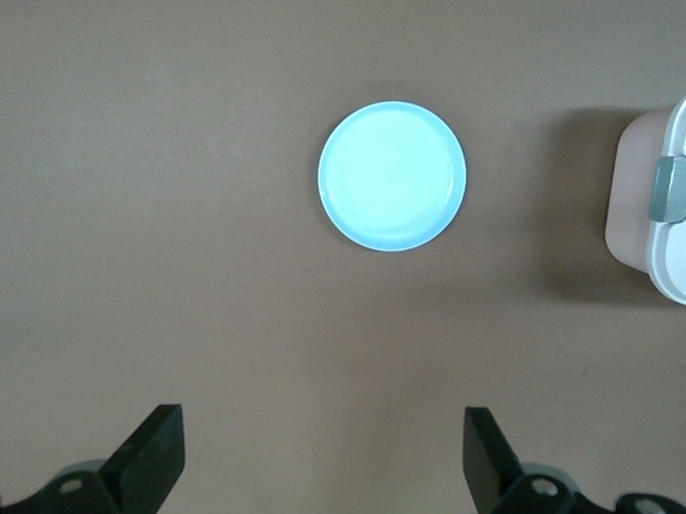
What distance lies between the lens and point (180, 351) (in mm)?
650

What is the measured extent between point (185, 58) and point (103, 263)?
11.15 inches

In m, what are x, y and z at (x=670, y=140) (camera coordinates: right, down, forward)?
(0.328, -0.116, 0.465)

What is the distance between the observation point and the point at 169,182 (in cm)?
61.1

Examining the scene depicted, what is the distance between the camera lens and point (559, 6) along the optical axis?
577 millimetres

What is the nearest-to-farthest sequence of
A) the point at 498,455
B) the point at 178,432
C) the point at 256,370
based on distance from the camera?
the point at 498,455 → the point at 178,432 → the point at 256,370

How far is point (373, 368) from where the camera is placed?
25.86 inches

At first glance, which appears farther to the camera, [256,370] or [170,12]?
[256,370]

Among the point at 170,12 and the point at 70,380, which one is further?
the point at 70,380

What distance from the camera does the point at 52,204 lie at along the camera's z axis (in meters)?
0.615

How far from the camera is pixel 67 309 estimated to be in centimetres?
63.9

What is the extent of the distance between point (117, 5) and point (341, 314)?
0.472 m

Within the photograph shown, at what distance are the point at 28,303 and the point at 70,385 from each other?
125 mm

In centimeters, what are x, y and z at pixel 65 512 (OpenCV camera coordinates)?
(-5.6, 5.2, 9.7)

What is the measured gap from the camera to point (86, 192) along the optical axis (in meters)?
0.613

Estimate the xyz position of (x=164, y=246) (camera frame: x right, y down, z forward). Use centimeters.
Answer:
(-23.3, -1.4, 62.6)

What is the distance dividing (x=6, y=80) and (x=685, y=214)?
2.580ft

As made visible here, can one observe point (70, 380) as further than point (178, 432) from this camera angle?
Yes

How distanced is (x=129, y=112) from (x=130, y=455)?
1.870 ft

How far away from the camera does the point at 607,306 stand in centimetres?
64.4

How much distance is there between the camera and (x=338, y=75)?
59.0 cm

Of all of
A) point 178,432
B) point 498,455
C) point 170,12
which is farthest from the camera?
point 170,12

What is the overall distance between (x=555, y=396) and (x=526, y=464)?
0.362 ft
